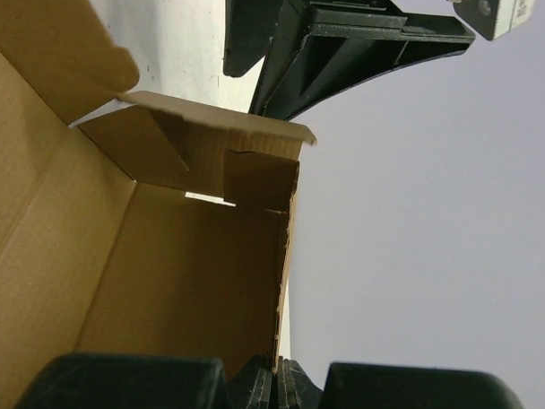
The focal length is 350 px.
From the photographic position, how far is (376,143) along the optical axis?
26.70 inches

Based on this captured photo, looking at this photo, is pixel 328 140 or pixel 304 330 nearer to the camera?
pixel 328 140

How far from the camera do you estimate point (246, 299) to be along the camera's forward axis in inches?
6.66

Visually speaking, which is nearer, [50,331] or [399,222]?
[50,331]

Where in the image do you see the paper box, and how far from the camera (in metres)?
(150,277), 0.168 metres

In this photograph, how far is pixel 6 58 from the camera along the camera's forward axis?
0.386ft

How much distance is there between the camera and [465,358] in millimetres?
776

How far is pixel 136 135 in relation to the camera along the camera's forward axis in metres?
0.15

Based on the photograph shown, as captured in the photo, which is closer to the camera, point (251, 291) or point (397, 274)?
point (251, 291)

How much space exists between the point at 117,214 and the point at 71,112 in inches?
2.16

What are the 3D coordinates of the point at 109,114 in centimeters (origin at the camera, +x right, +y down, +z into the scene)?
(-6.5, -3.6, 14.1)

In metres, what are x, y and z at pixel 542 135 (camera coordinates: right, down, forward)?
(0.473, -0.120, 0.608)

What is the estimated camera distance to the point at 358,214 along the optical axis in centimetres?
72.9

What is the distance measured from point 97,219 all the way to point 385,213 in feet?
2.08

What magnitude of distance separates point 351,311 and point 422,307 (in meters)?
0.15

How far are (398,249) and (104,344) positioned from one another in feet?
2.21

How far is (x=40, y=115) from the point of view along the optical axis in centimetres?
13.2

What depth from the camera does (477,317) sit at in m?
0.74
